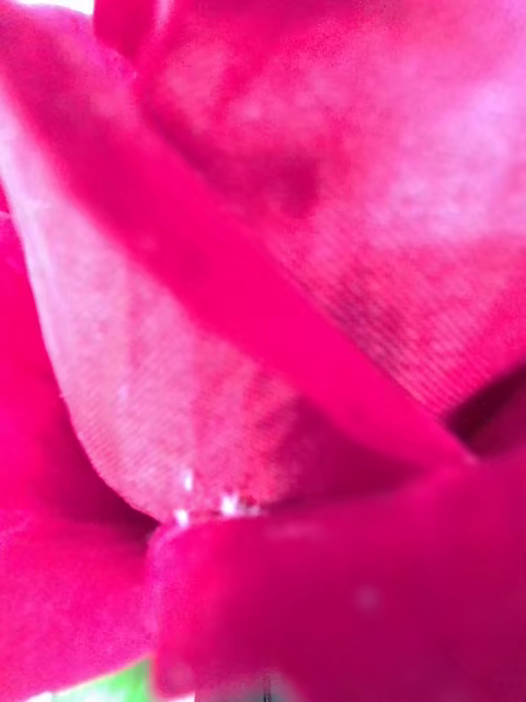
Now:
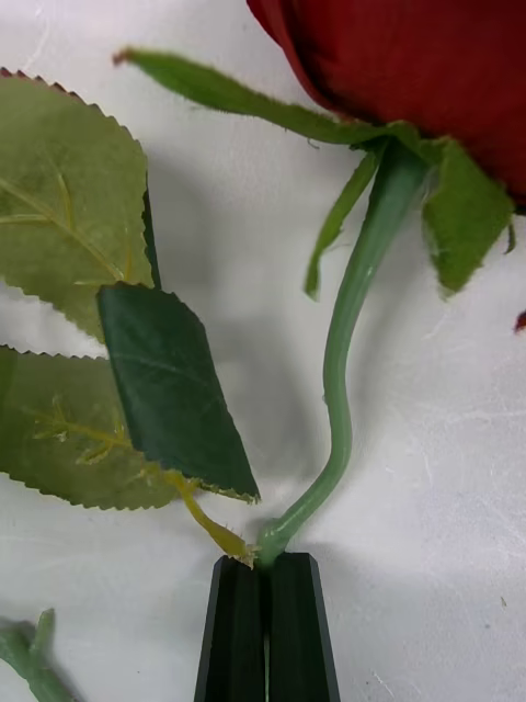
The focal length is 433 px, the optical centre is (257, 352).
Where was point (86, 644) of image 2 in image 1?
out of view
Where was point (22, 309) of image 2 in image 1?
out of view
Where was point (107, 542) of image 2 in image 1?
out of view
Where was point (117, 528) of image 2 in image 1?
out of view
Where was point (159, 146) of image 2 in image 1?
out of view
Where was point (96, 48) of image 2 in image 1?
out of view
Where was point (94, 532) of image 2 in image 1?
out of view
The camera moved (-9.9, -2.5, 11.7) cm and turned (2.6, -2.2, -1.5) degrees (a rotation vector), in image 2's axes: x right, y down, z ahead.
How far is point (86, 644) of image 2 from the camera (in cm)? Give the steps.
Match in image 1: out of view, so can't triangulate
Depth: about 11.2 cm
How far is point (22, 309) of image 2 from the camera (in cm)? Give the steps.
Match in image 1: out of view, so can't triangulate
Depth: about 10.0 cm
